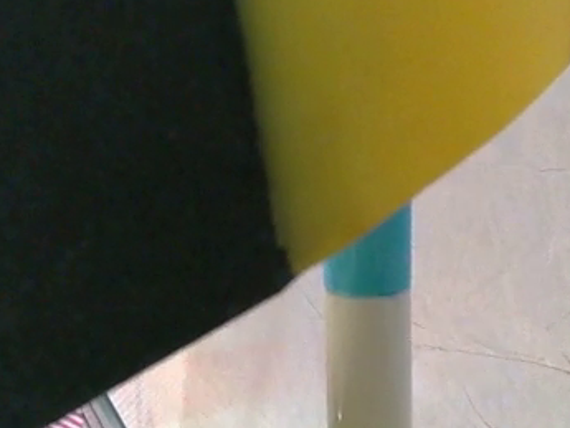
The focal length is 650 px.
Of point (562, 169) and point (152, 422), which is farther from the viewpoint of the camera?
point (152, 422)

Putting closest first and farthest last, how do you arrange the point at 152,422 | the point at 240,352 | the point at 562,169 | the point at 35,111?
the point at 35,111
the point at 562,169
the point at 240,352
the point at 152,422

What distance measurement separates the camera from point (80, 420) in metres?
0.730

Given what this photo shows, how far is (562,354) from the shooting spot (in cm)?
16.3

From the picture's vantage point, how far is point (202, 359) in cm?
39.9

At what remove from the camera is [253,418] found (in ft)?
1.108

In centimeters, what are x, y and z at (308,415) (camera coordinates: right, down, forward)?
(1.1, 9.0, 28.7)

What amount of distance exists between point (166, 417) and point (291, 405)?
20.2 cm

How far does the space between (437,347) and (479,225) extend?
0.046m

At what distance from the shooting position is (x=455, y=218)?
19.7cm

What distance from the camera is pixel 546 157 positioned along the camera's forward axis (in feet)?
0.541

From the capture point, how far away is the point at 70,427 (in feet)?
2.388

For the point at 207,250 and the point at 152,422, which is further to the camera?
the point at 152,422

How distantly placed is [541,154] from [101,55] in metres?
0.153

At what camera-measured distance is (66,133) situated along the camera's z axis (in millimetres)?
35

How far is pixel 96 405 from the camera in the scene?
2.185 feet

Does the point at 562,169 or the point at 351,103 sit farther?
the point at 562,169

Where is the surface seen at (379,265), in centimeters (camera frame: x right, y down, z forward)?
(1.0, 0.5, 6.5)

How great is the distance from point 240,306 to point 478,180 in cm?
16.1

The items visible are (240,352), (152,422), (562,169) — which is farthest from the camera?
(152,422)

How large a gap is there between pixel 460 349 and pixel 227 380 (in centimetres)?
19.6

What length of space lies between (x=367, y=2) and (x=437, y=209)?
0.566ft

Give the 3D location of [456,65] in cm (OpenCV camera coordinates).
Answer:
(1.1, -1.0, 4.1)
